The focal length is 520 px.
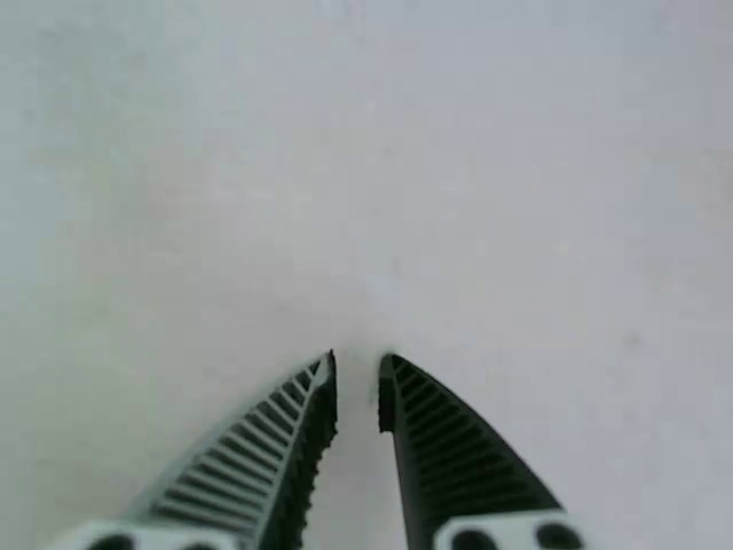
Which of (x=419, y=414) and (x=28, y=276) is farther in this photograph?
(x=28, y=276)

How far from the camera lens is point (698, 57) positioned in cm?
13.4

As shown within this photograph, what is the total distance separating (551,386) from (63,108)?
161 millimetres

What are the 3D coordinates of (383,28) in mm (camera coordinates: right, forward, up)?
(5, 144, 68)

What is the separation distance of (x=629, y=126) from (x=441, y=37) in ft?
0.181

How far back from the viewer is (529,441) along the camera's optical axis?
13.6 centimetres

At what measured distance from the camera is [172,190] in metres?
0.150

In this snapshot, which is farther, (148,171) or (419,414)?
(148,171)

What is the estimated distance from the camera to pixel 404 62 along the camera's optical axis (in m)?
0.143

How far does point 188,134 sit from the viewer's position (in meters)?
0.150

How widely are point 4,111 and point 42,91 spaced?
0.014 metres

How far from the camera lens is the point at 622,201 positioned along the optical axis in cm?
13.5

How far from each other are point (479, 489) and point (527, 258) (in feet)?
0.226

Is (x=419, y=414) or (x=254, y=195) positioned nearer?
(x=419, y=414)

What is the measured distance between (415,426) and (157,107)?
0.382 ft

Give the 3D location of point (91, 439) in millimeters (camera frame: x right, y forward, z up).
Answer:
(-81, 152, -48)

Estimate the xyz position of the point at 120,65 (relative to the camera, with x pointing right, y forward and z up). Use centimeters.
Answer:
(-7.3, 15.3, 6.2)

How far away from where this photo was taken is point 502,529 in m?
0.079

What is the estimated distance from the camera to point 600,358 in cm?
13.5

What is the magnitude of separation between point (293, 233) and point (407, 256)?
0.033m

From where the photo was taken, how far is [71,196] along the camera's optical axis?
154 mm
